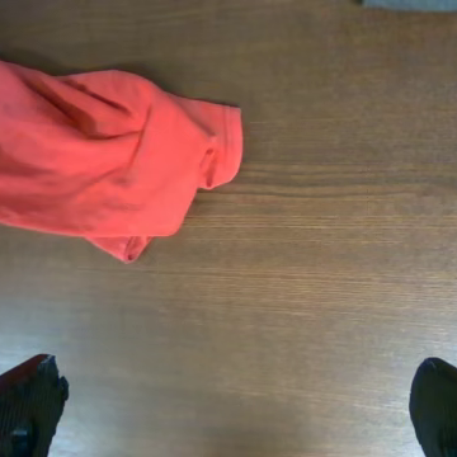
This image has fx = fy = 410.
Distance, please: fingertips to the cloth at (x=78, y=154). 35.3cm.
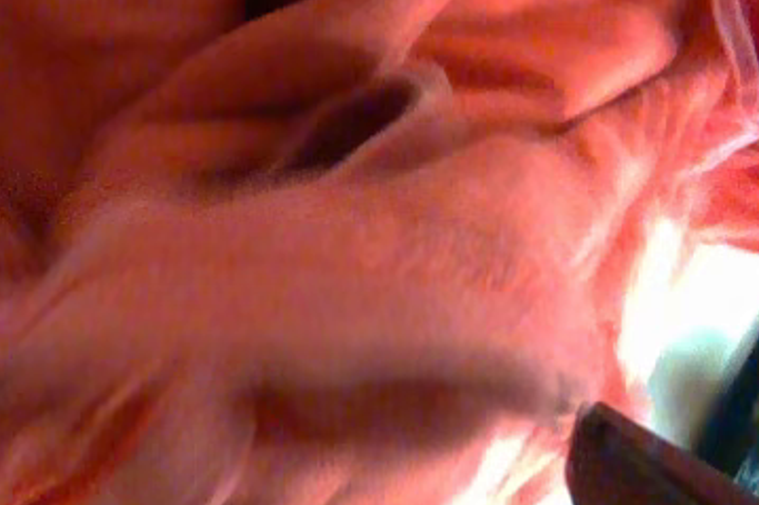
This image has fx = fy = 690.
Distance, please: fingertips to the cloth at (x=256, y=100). 5.2cm.
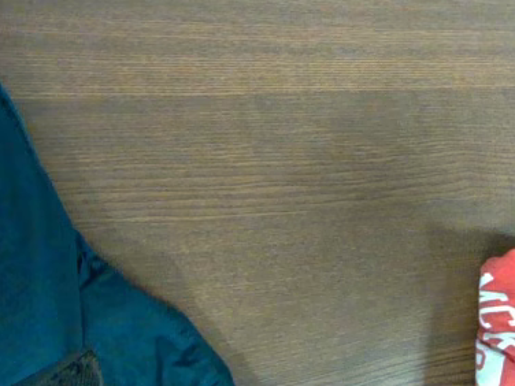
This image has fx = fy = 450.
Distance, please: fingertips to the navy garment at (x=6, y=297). 29.1cm.
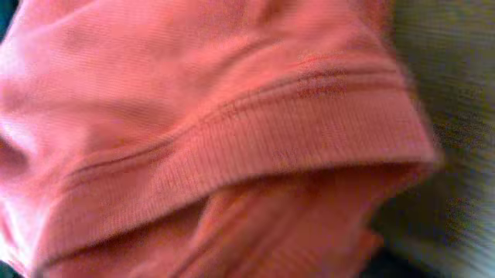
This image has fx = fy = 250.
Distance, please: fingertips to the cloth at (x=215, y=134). 4.2cm.
